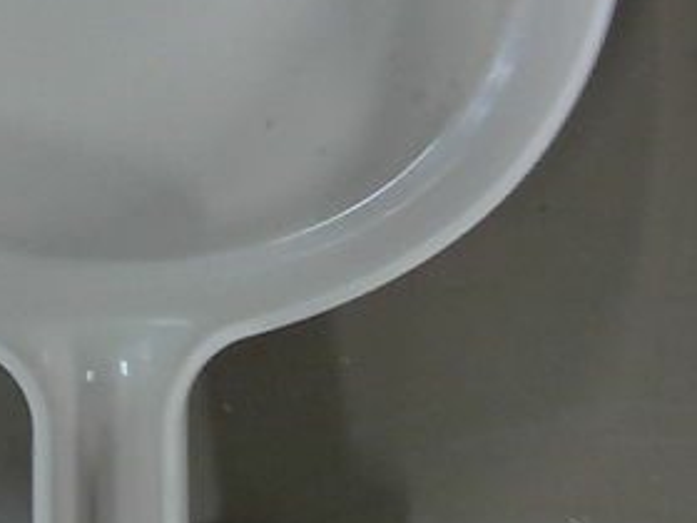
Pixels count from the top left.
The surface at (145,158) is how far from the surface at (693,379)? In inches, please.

6.1

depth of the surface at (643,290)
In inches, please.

12.3

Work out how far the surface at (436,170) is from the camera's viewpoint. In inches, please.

11.2

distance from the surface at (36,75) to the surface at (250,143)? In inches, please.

2.2

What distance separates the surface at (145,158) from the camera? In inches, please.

11.7

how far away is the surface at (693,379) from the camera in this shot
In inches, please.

12.3

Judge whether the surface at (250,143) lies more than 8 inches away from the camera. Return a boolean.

True

